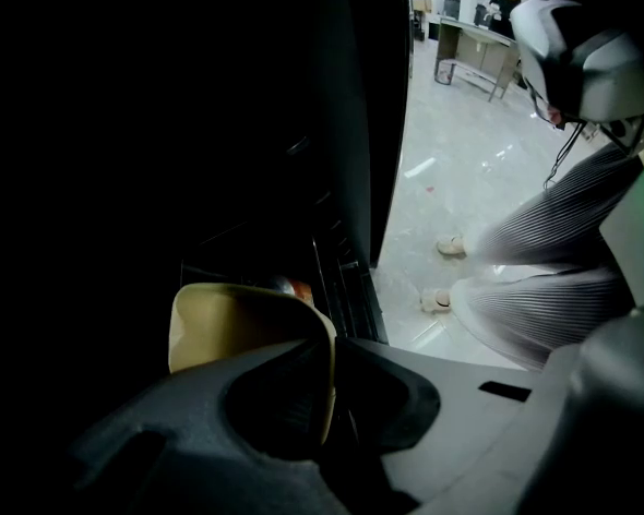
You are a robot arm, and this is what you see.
depth of the spot at (382, 286)
(in millimetres) Roughly is fine. about 699 mm
depth of the spot at (428, 346)
(in millimetres) Roughly is fine. about 575 mm
Please tell me the depth of the spot at (410, 308) as seen from the camera. (in millimetres) Roughly is fine. about 639 mm
Say the depth of the spot at (377, 311). (in millimetres) Roughly is fine. about 628 mm
how far away is the spot at (432, 282) from the camera in this shot
(in millimetres) Roughly is fine. about 641 mm
Depth of the spot at (374, 288) from the viewer, in millimetres? Roughly is fine. about 705 mm
For this image, determine the depth of the spot at (454, 164). (in millimetres) Roughly is fine. about 746 mm
